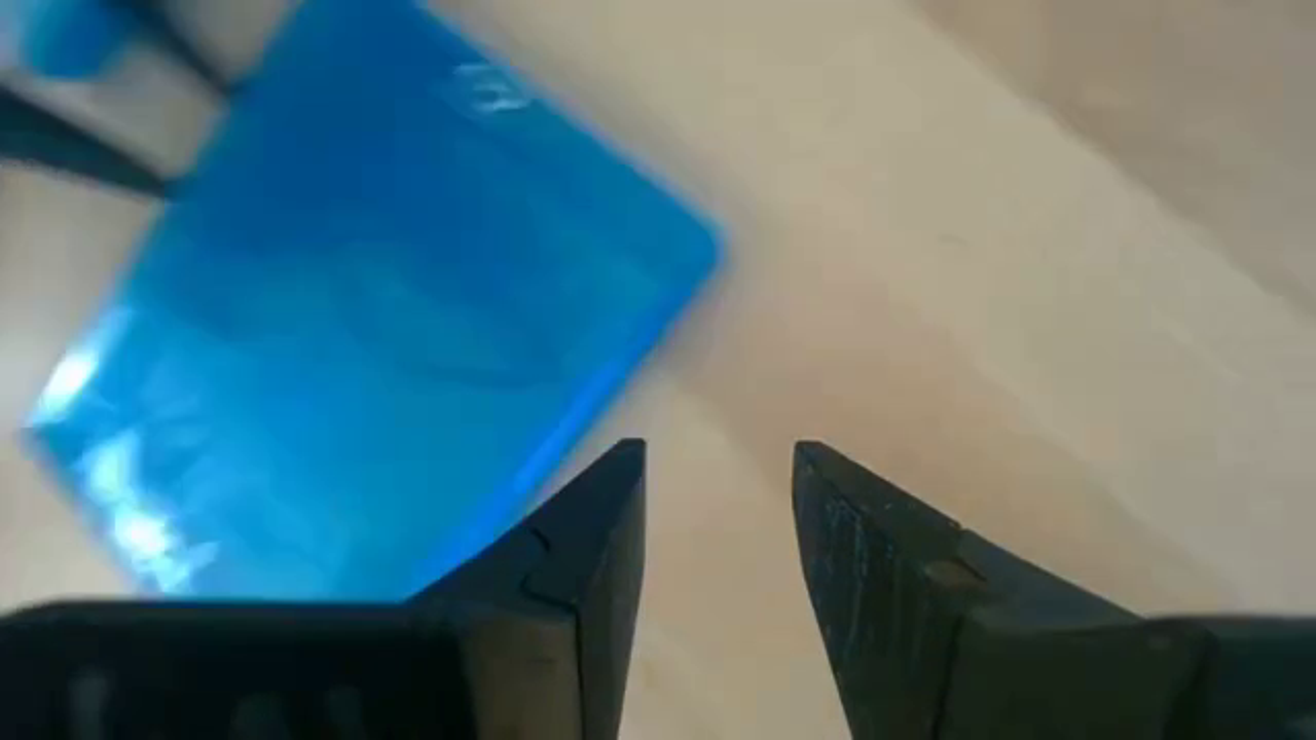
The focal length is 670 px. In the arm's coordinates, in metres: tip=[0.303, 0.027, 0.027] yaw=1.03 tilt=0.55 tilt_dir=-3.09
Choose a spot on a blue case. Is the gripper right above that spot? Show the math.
Blue case: pixel (414, 278)
Spot straight below the gripper: (755, 475)
Offset right in the image ≈ -0.083 m
Offset up in the image ≈ 0.046 m
Image right, in the arm's axes = (cos(yaw), sin(yaw)) = (cos(1.03), sin(1.03)) = (0.515, 0.857)
Image up, in the arm's axes = (-sin(yaw), cos(yaw)) = (-0.857, 0.515)
Move = offset right * image right + offset up * image up = -0.083 * (0.515, 0.857) + 0.046 * (-0.857, 0.515) = (-0.082, -0.047) m
New position = tip + move = (0.303, 0.027) + (-0.082, -0.047) = (0.221, -0.020) m
Distance to move = sqrt((-0.082)^2 + (-0.047)^2) = 0.095 m
Lined up (within 0.02 m)? 0.095 >= 0.02, so no
